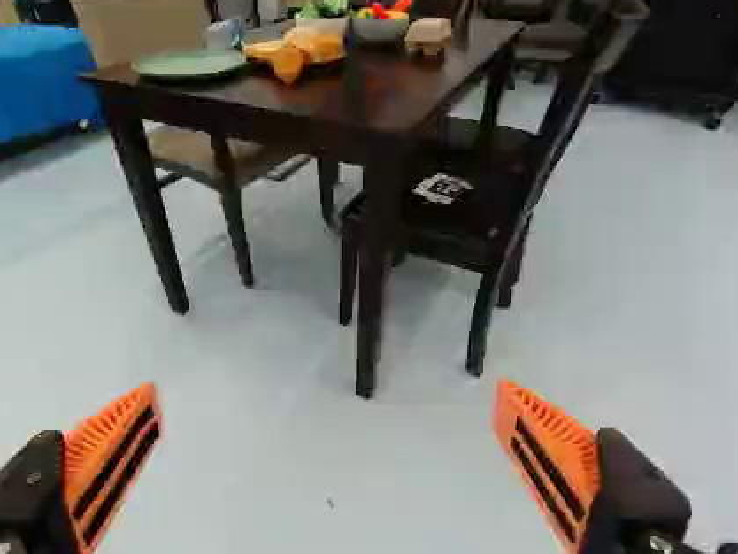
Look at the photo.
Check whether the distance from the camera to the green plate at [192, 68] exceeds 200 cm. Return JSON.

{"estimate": false}

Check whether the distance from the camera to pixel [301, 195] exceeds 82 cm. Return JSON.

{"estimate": true}

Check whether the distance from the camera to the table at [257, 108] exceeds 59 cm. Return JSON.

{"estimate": true}

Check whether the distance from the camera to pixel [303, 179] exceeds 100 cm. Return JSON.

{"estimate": true}

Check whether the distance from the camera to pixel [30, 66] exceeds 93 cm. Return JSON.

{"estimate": true}

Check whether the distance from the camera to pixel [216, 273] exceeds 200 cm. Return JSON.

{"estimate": false}

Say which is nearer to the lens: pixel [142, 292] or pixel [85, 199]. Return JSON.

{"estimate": "pixel [142, 292]"}

